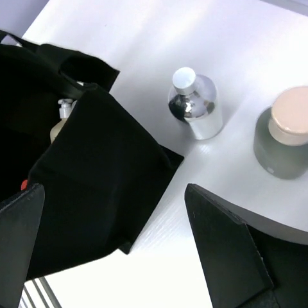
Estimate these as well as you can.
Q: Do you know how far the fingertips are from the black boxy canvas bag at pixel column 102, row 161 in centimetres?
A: ~12 cm
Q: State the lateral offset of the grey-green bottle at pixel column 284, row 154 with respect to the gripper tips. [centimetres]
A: 20 cm right
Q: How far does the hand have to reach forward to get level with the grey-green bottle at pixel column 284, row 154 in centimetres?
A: ~11 cm
